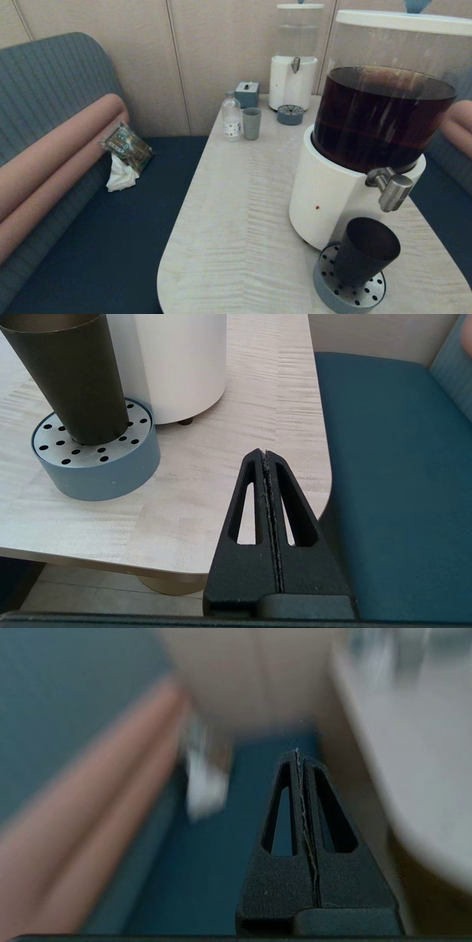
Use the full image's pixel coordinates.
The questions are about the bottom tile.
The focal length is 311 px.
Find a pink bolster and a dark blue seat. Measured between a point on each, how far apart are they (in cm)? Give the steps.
Pink bolster: at (74, 813), depth ≈ 63.9 cm
Dark blue seat: at (231, 865), depth ≈ 84.8 cm
Gap across the image ≈ 34.6 cm
Depth gap = 84.8 − 63.9 = 20.9 cm
Distance = √(gap across the image² + depth gap²) = √(34.6² + 20.9²) = 40.4 cm
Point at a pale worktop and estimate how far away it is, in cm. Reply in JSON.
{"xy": [465, 790], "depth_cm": 43.2}
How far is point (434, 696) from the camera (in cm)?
71.4
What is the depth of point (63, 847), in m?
0.599
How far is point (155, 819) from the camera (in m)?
1.017
